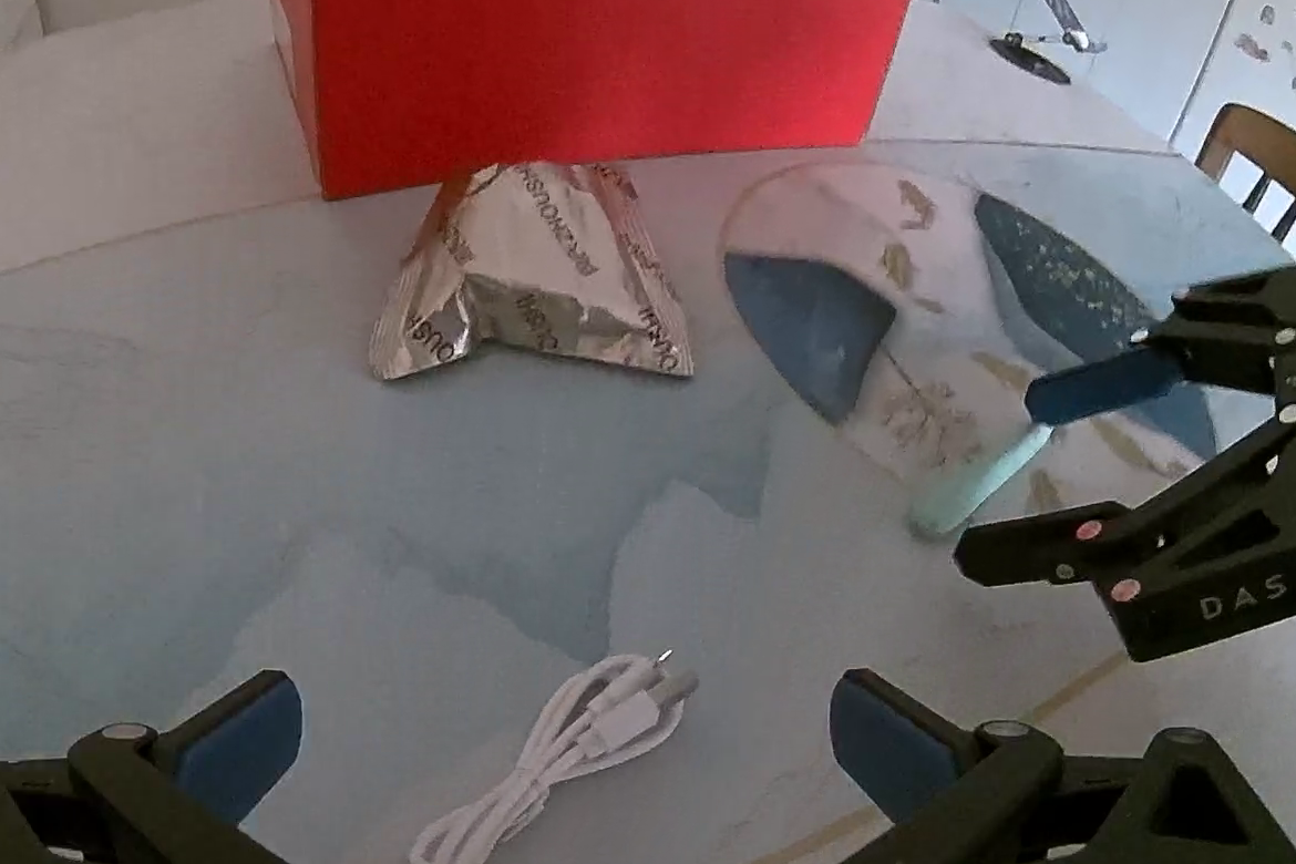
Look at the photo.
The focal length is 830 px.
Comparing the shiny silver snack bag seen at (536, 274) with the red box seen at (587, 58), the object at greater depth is the red box.
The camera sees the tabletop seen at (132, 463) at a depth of 22.5 centimeters.
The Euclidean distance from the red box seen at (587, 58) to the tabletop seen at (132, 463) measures 22.9 centimeters.
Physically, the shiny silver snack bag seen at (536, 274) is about 8.9 centimeters in length.
